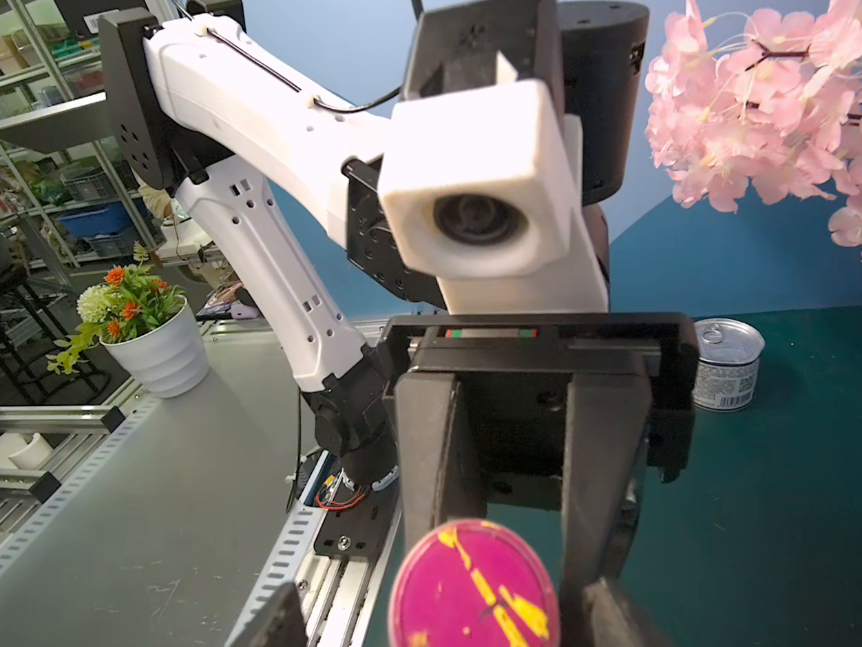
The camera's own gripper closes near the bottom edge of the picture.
Question: Which side of the fingers is the small magenta paint jar on, and how far over? Tell me briefly.
Answer: I'd say 0.3 inches to the right.

Question: What depth does the camera see the small magenta paint jar at? Tell me briefly.
Answer: The small magenta paint jar sits about 3.5 inches away.

